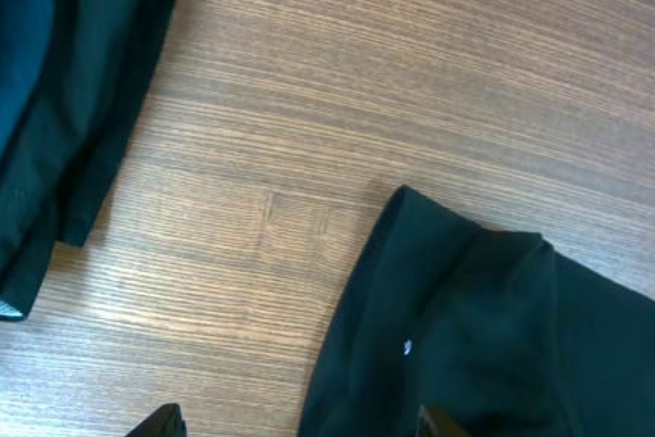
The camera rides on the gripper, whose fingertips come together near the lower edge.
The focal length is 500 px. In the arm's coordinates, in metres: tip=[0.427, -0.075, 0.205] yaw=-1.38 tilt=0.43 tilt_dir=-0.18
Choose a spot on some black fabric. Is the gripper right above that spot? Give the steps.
Black fabric: at (625, 404)
Where the gripper would land: (243, 287)
Offset right in the picture ≈ 0.272 m
Offset up in the picture ≈ -0.085 m
Picture right, in the arm's axes = (cos(yaw), sin(yaw)) = (cos(-1.38), sin(-1.38)) = (0.190, -0.982)
Picture up, in the arm's axes = (-sin(yaw), cos(yaw)) = (0.982, 0.190)
Move = offset right · picture right + offset up · picture up = 0.272 · (0.190, -0.982) + (-0.085) · (0.982, 0.190) = (-0.032, -0.283) m
Target = tip + move = (0.427, -0.075) + (-0.032, -0.283) = (0.395, -0.358) m
Length of the move = √((-0.032)² + (-0.283)²) = 0.285 m
Lined up (within 0.02 m)? 0.285 ≥ 0.02, so no
